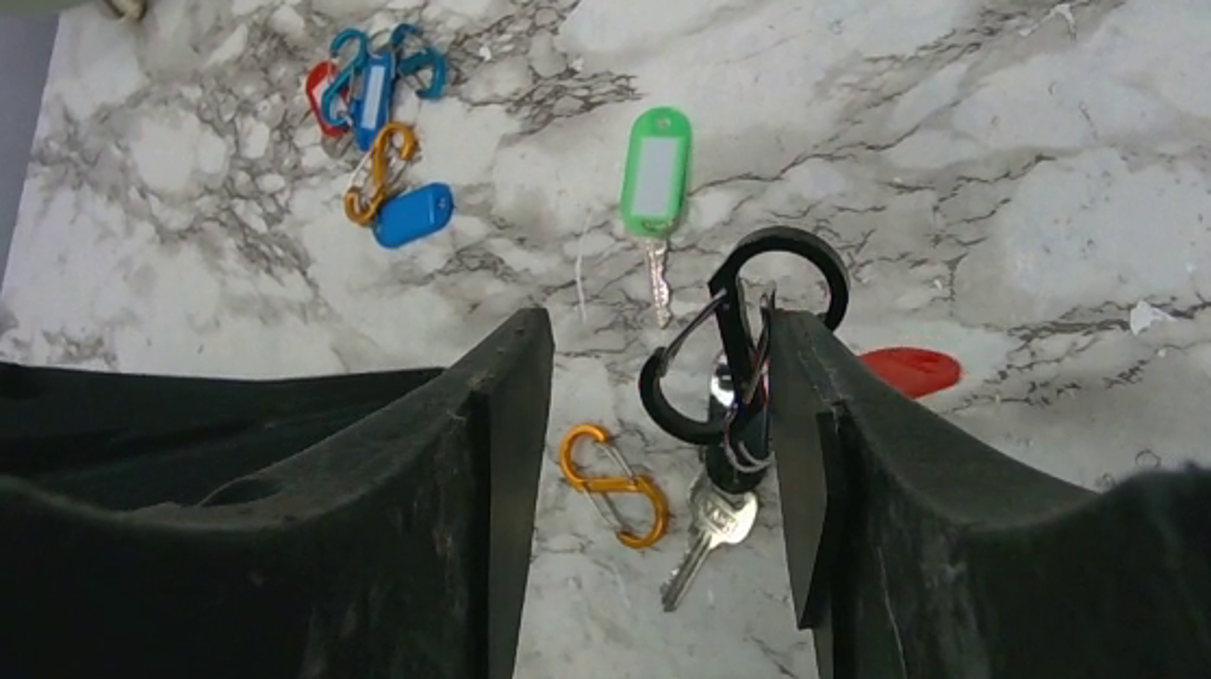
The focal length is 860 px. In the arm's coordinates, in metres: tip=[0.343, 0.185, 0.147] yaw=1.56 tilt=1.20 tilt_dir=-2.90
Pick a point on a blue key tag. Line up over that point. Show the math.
Blue key tag: at (422, 211)
Going straight down, the gripper lands at: (902, 369)
Error right in the picture ≈ -0.212 m
Error up in the picture ≈ 0.079 m
Picture right, in the arm's axes = (cos(yaw), sin(yaw)) = (cos(1.56), sin(1.56)) = (0.011, 1.000)
Picture up, in the arm's axes = (-sin(yaw), cos(yaw)) = (-1.000, 0.011)
Move = error right × picture right + error up × picture up = -0.212 × (0.011, 1.000) + 0.079 × (-1.000, 0.011) = (-0.081, -0.211) m
Target = tip + move = (0.343, 0.185) + (-0.081, -0.211) = (0.262, -0.026) m
Length of the move = √((-0.081)² + (-0.211)²) = 0.226 m
Lined up before moving (within 0.02 m)? 0.226 ≥ 0.02, so no
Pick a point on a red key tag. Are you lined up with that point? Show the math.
Red key tag: at (326, 70)
Going straight down, the gripper lands at: (902, 369)
Error right in the picture ≈ -0.288 m
Error up in the picture ≈ 0.164 m
Picture right, in the arm's axes = (cos(yaw), sin(yaw)) = (cos(1.56), sin(1.56)) = (0.011, 1.000)
Picture up, in the arm's axes = (-sin(yaw), cos(yaw)) = (-1.000, 0.011)
Move = error right × picture right + error up × picture up = -0.288 × (0.011, 1.000) + 0.164 × (-1.000, 0.011) = (-0.167, -0.286) m
Target = tip + move = (0.343, 0.185) + (-0.167, -0.286) = (0.176, -0.101) m
Length of the move = √((-0.167)² + (-0.286)²) = 0.331 m
Lined up (within 0.02 m)? 0.331 ≥ 0.02, so no
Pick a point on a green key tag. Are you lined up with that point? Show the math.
Green key tag: at (658, 150)
Going straight down, the gripper lands at: (902, 369)
Error right in the picture ≈ -0.084 m
Error up in the picture ≈ 0.082 m
Picture right, in the arm's axes = (cos(yaw), sin(yaw)) = (cos(1.56), sin(1.56)) = (0.011, 1.000)
Picture up, in the arm's axes = (-sin(yaw), cos(yaw)) = (-1.000, 0.011)
Move = error right × picture right + error up × picture up = -0.084 × (0.011, 1.000) + 0.082 × (-1.000, 0.011) = (-0.083, -0.083) m
Target = tip + move = (0.343, 0.185) + (-0.083, -0.083) = (0.260, 0.102) m
Length of the move = √((-0.083)² + (-0.083)²) = 0.117 m
Lined up (within 0.02 m)? 0.117 ≥ 0.02, so no
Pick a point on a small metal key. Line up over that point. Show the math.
Small metal key: at (721, 519)
Going straight down, the gripper lands at: (902, 369)
Error right in the picture ≈ -0.066 m
Error up in the picture ≈ -0.046 m
Picture right, in the arm's axes = (cos(yaw), sin(yaw)) = (cos(1.56), sin(1.56)) = (0.011, 1.000)
Picture up, in the arm's axes = (-sin(yaw), cos(yaw)) = (-1.000, 0.011)
Move = error right × picture right + error up × picture up = -0.066 × (0.011, 1.000) + (-0.046) × (-1.000, 0.011) = (0.045, -0.067) m
Target = tip + move = (0.343, 0.185) + (0.045, -0.067) = (0.388, 0.118) m
Length of the move = √(0.045² + (-0.067)²) = 0.081 m
Lined up before moving (within 0.02 m)? 0.081 ≥ 0.02, so no
